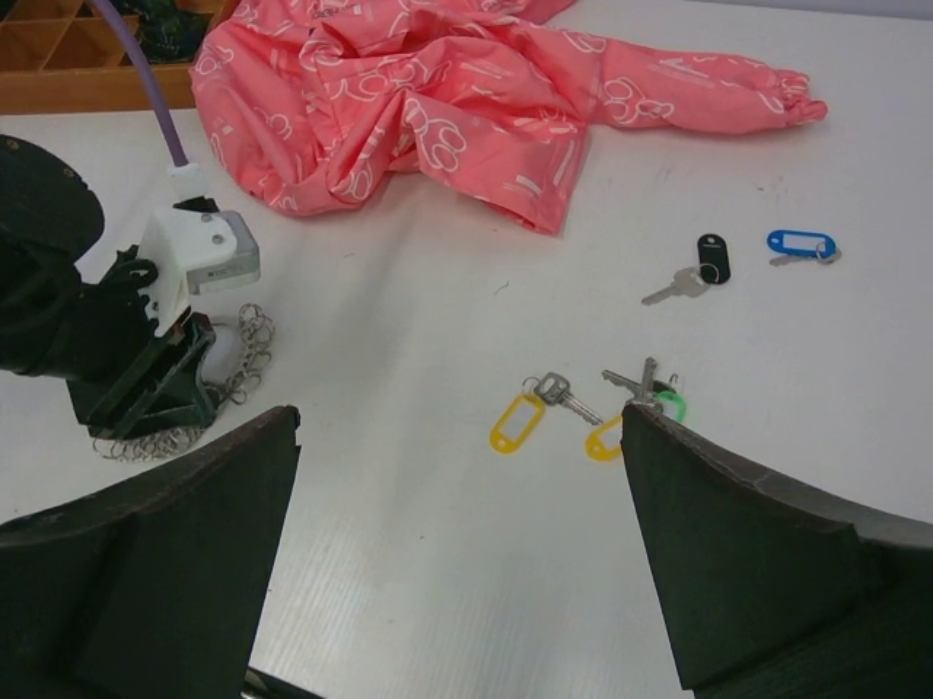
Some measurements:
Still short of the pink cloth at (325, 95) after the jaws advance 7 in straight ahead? Yep
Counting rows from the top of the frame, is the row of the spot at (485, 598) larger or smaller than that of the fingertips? Larger
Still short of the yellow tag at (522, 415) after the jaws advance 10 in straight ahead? Nope
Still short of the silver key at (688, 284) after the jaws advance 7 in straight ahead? Yep
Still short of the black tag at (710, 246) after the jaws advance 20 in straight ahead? Nope
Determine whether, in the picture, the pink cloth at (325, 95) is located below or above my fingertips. Above
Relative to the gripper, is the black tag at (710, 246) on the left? Nope
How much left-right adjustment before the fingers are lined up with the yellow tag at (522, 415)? Right by 4.2 cm
